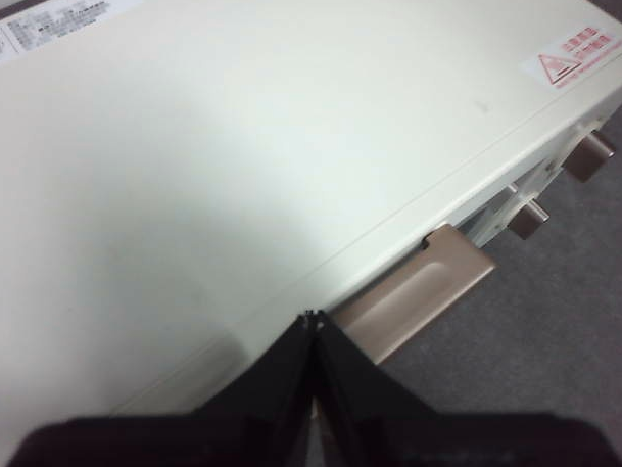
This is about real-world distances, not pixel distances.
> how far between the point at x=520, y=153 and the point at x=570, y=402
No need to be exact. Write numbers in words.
Twenty-four centimetres
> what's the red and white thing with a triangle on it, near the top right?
It's a warning sticker.
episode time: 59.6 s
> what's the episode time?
59.6 s
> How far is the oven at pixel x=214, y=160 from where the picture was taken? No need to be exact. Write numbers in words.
Nineteen centimetres
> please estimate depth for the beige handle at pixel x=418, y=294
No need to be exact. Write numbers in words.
Seventeen centimetres
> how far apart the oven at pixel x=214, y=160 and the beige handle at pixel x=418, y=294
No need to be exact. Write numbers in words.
Nine centimetres
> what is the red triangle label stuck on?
the top of the white appliance
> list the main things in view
white appliance, bronze handle, two knobs, stickers, dark gripper, grey surface
